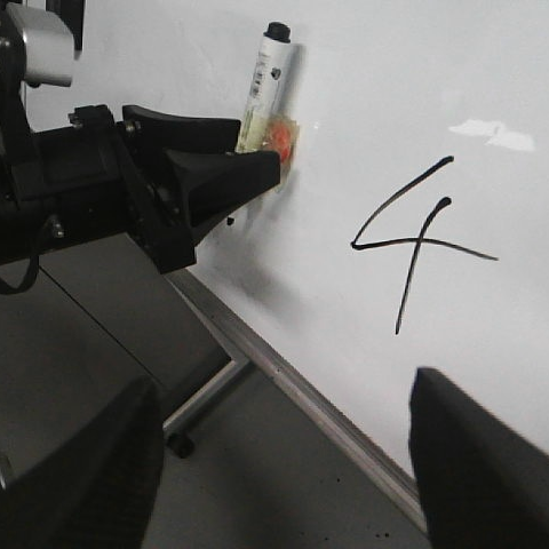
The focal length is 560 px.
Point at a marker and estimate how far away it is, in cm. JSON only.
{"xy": [272, 63], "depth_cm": 31.9}
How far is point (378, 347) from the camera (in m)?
0.304
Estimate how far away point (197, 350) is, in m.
1.385
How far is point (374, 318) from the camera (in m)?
0.304
